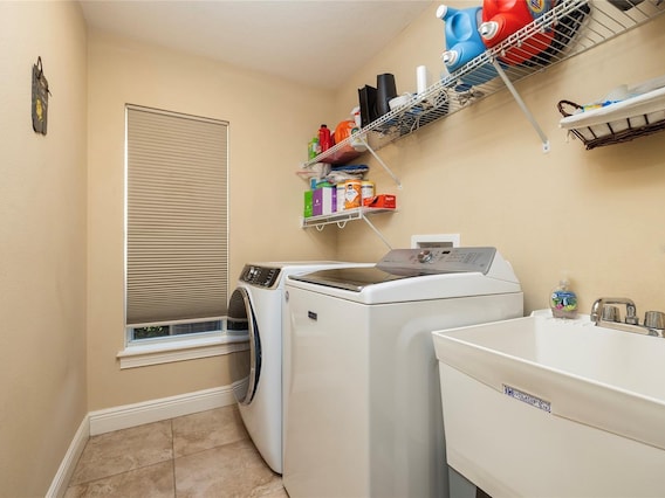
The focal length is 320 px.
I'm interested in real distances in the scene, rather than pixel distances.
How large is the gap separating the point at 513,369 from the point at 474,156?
1139 millimetres

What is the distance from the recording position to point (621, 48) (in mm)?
1073

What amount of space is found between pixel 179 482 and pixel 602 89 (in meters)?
2.45

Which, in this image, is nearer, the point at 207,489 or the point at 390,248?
the point at 207,489

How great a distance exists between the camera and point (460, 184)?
1.65 meters

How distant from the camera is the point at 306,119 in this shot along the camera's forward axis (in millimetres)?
2740

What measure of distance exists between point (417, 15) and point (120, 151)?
6.77 feet

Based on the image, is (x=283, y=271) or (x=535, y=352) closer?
(x=535, y=352)

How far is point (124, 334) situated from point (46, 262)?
3.26ft

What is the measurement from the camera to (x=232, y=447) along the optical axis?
6.12 feet

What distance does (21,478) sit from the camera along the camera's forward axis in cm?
104

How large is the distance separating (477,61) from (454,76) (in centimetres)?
11

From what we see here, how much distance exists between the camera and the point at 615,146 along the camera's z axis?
1.08m

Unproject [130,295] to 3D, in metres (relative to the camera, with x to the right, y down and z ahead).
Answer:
(-1.36, 0.31, 2.12)

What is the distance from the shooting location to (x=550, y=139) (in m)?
1.26

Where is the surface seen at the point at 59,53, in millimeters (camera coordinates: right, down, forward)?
(-1273, -912, 1460)

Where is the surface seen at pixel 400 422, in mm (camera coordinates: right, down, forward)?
(213, 543, 1001)

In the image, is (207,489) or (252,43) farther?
(252,43)

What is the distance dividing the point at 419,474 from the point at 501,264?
0.78 metres

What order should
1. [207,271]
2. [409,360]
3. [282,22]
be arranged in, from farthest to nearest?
[207,271]
[282,22]
[409,360]

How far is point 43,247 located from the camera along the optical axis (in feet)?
4.14

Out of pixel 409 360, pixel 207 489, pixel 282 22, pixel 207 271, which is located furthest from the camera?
pixel 207 271

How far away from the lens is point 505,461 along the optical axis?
0.80 meters
